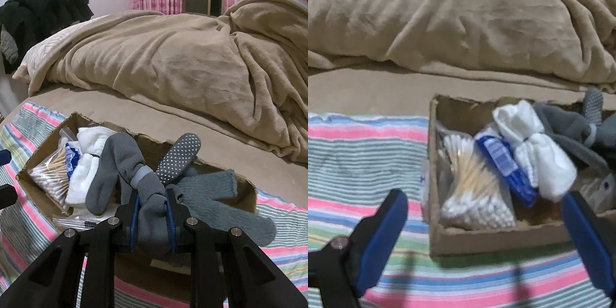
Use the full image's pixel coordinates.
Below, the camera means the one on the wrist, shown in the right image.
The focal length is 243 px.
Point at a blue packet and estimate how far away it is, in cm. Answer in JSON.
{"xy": [505, 164], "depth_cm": 18.5}
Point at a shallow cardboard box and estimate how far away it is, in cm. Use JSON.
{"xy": [484, 238], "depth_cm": 14.1}
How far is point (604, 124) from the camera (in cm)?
22.4
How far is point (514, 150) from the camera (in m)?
0.19
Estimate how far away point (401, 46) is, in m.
0.34
